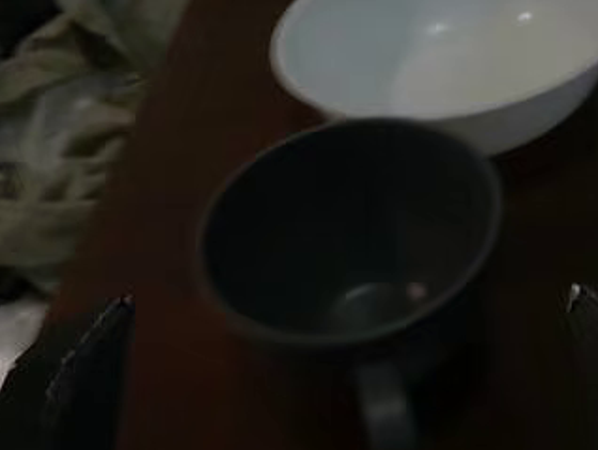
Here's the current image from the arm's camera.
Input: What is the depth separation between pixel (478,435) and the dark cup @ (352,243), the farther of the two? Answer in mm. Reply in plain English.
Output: 44 mm behind.
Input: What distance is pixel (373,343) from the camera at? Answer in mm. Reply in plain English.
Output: About 227 mm.
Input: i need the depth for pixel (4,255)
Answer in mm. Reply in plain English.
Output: 973 mm from the camera.
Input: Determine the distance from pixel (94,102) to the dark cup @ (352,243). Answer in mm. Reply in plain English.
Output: About 892 mm.
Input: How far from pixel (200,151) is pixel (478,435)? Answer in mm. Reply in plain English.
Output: About 221 mm, straight-line.
